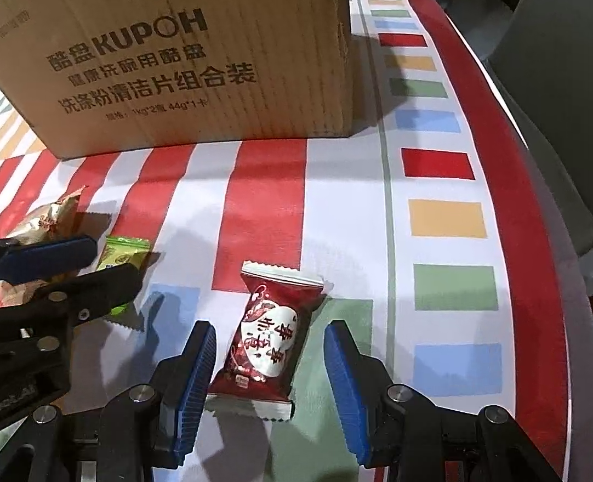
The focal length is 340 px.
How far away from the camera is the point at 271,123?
0.184 metres

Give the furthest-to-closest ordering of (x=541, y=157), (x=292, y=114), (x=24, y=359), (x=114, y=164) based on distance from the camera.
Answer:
(x=541, y=157) → (x=114, y=164) → (x=292, y=114) → (x=24, y=359)

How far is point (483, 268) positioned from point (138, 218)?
186 millimetres

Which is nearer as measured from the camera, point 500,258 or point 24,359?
point 24,359

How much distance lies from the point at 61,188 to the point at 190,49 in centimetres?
15.3

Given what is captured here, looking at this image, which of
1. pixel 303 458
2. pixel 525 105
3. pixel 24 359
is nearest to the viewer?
pixel 24 359

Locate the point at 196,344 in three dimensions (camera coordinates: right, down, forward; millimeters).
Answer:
(-30, 32, 97)

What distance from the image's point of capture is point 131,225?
0.179 m

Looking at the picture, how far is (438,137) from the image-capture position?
7.27 inches

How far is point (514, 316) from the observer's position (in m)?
0.128

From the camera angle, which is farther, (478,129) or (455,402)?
(478,129)

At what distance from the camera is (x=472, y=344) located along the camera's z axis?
0.126 m

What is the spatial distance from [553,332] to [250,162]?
18.6 cm

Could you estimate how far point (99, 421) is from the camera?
5.9 centimetres

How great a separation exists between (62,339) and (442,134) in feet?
0.705

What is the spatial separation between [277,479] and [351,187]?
141 mm

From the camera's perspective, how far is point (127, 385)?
0.437 feet

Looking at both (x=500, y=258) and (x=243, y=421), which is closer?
(x=243, y=421)

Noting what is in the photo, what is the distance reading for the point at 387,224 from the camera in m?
0.160

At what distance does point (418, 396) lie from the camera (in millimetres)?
76

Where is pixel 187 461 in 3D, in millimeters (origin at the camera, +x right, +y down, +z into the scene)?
(-44, 93, 114)

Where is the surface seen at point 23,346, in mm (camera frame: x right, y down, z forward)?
(-77, 31, 70)

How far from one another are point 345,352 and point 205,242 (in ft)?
0.320
